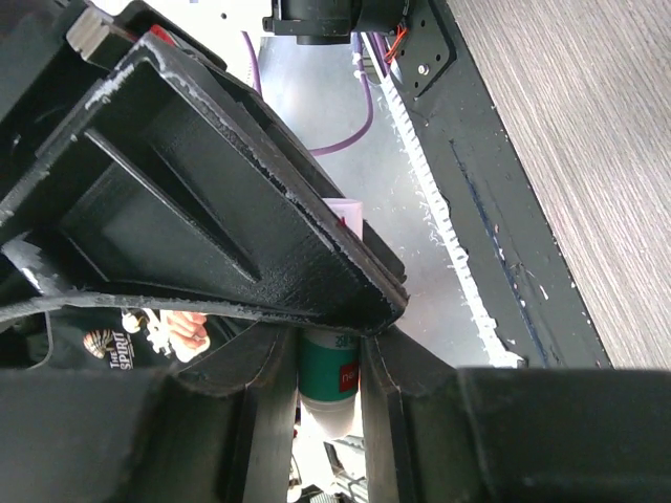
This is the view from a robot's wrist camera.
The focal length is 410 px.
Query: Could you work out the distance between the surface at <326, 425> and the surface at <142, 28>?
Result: 5 in.
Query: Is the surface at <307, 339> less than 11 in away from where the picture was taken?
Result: Yep.
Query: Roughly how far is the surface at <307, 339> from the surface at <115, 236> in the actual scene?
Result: 2 in.
